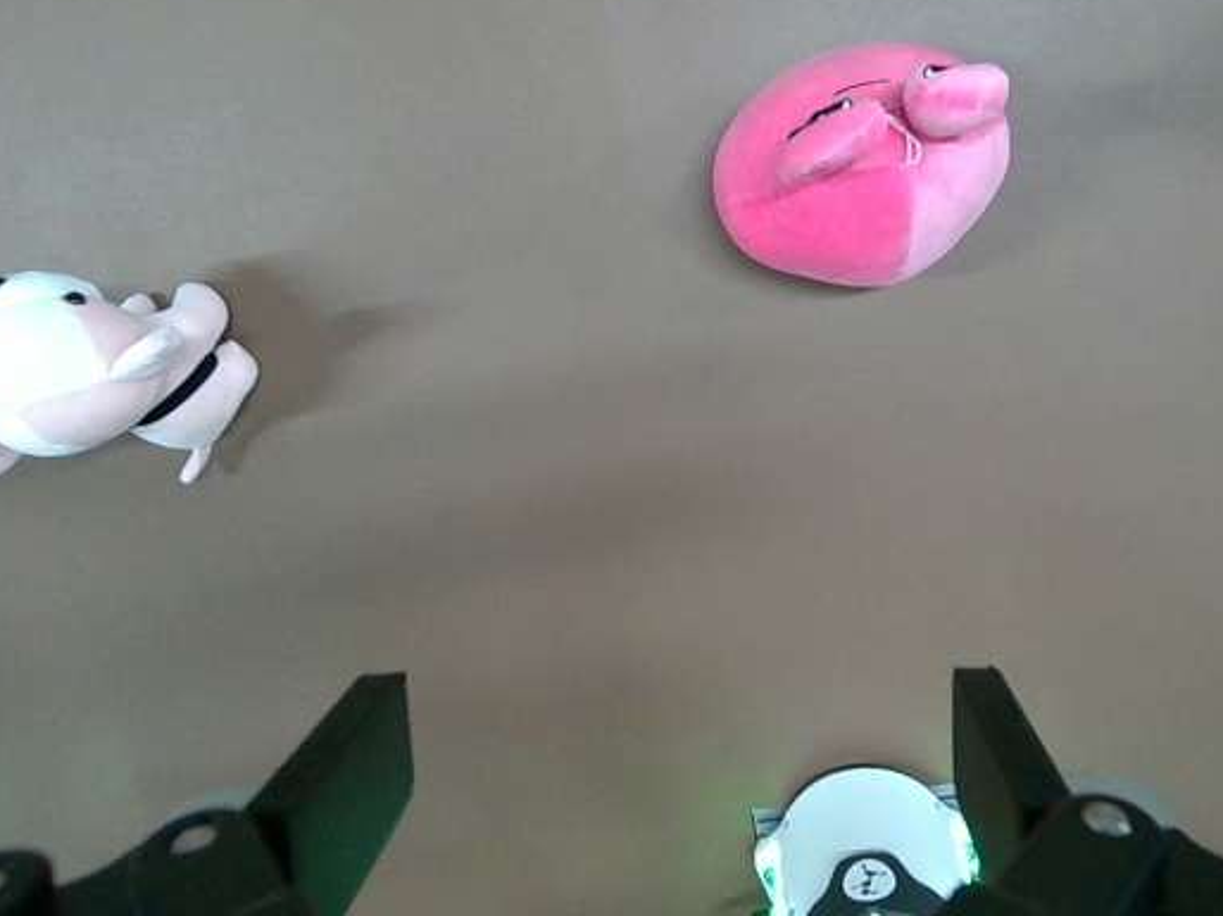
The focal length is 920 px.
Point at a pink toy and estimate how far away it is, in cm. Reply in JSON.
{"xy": [862, 165], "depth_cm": 51.1}
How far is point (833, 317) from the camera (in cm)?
68.3
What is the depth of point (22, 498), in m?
0.73
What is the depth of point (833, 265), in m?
0.57
